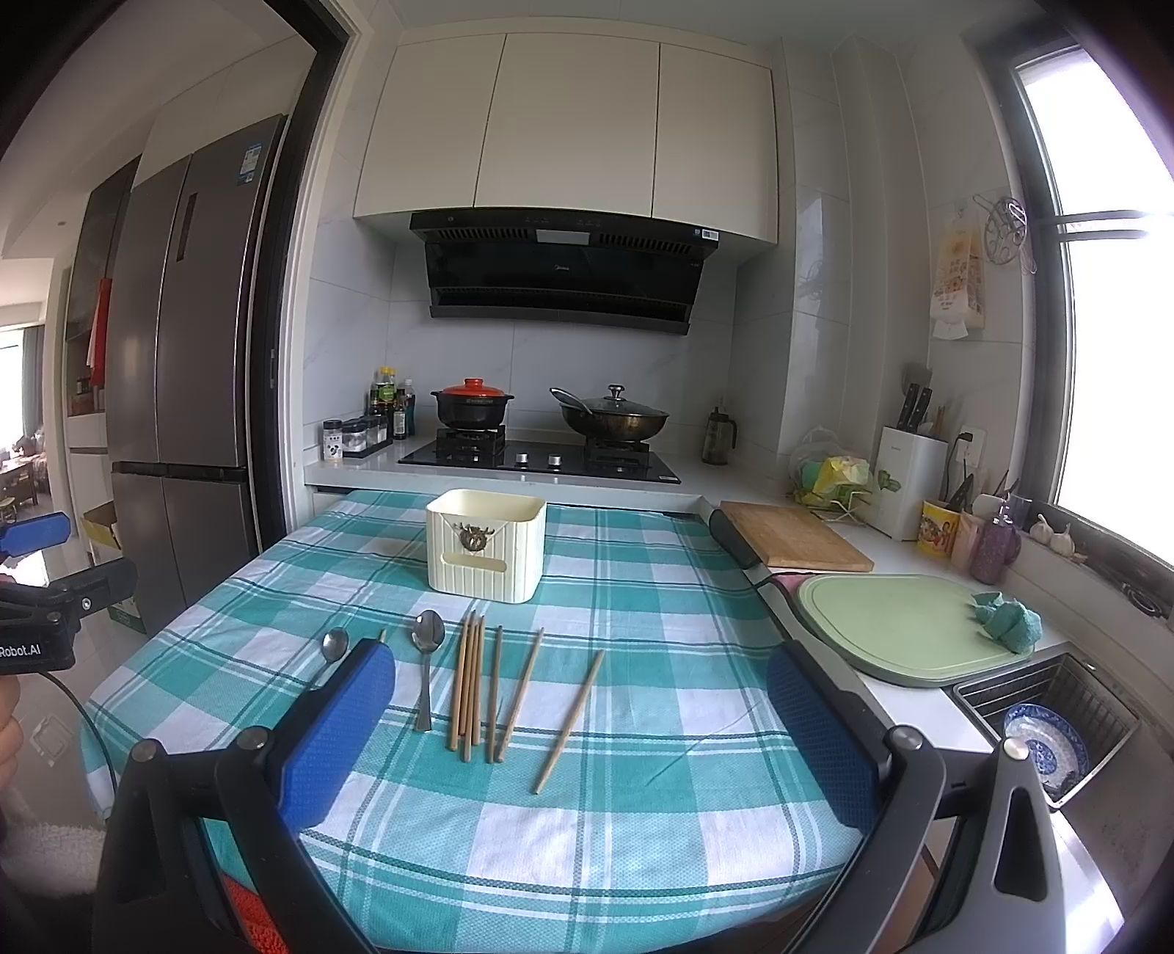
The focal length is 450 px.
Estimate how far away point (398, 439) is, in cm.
144.0
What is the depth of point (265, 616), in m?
0.496
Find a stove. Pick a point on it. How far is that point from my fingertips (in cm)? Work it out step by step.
Where the fingertips would meet: at (582, 631), depth ≈ 12.9 cm
Stove: at (454, 448), depth ≈ 126.5 cm
Forward = object depth - fingertip depth = 126.5 - 12.9 = 113.6 cm
Right of the fingertips ≈ -36.0 cm
Down from the fingertips ≈ -20.5 cm
Distance = sqrt(forward^2 + right^2 + down^2) = sqrt(113.6^2 + (-36.0)^2 + (-20.5)^2) = 120.9 cm
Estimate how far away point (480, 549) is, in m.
0.608
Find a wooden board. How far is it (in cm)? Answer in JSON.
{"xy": [789, 538], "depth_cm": 75.0}
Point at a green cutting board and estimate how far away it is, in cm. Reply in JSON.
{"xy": [907, 630], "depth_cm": 45.2}
